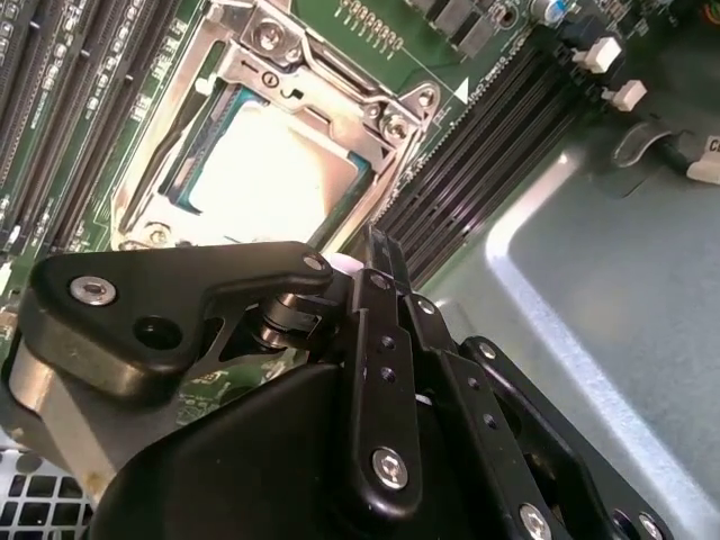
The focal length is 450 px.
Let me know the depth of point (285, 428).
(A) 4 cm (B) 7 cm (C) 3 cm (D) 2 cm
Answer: (B) 7 cm
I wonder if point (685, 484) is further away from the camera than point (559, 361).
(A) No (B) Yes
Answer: (A) No
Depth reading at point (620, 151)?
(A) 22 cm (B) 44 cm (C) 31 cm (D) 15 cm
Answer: (D) 15 cm
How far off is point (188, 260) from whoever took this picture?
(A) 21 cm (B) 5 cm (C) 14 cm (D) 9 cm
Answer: (D) 9 cm
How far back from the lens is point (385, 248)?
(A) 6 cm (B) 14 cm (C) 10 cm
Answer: (B) 14 cm
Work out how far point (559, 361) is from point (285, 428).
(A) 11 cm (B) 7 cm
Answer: (A) 11 cm
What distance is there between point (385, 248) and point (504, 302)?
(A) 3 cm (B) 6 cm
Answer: (B) 6 cm
